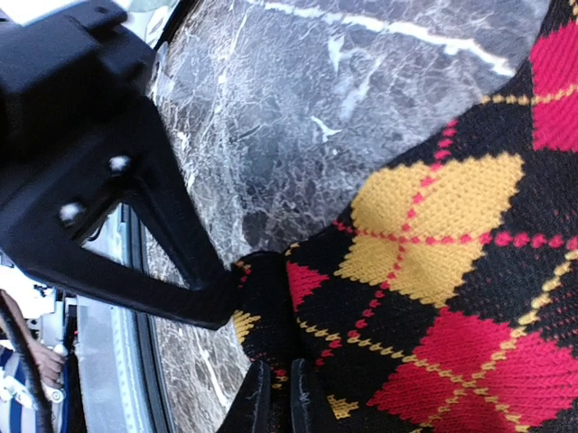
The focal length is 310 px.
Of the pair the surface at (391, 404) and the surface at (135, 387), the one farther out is the surface at (135, 387).
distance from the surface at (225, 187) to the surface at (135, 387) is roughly nineteen centimetres
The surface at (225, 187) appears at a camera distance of sixteen centimetres.
